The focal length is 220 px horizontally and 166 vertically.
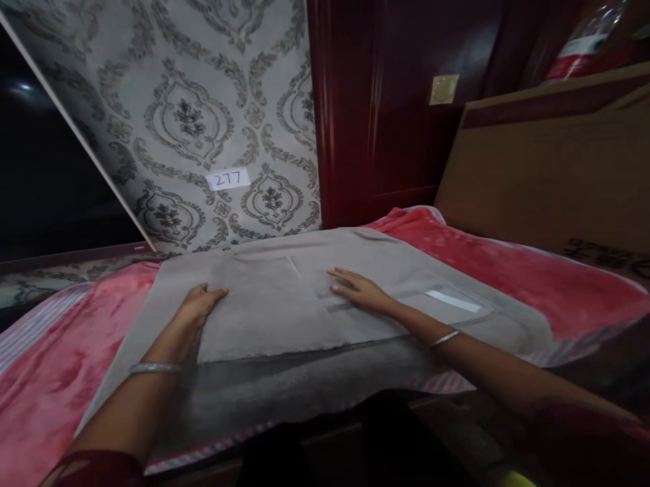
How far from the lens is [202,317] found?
1.063ft

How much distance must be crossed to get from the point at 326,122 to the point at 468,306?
69.7 cm

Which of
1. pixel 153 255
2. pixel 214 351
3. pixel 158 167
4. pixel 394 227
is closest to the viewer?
pixel 214 351

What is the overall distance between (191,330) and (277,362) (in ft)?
0.521

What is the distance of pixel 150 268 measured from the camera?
60.3 centimetres

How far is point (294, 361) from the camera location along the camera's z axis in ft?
1.174

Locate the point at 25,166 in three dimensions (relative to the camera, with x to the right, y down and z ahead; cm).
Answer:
(-240.5, -83.1, 126.6)

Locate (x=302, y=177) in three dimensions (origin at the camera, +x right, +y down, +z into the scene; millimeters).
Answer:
(-81, -291, 732)

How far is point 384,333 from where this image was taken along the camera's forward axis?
0.434 m

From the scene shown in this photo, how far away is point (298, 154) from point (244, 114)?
20.5cm

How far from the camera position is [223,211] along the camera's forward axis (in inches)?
26.66

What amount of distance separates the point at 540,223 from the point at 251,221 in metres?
0.775

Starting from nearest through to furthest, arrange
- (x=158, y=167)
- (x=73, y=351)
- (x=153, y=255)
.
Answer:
(x=73, y=351) → (x=158, y=167) → (x=153, y=255)

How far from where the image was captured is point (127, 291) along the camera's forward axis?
0.515m

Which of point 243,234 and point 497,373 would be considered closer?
point 497,373

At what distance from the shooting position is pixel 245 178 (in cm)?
65.2

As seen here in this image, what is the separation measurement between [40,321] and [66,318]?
115mm

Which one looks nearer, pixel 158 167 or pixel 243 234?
pixel 158 167

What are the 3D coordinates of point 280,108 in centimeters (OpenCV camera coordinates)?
(-12.8, -49.1, 59.1)

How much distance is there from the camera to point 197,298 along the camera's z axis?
33.5cm

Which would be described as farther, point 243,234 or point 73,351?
point 243,234

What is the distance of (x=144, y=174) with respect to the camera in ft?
1.704

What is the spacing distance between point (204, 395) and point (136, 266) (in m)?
0.576
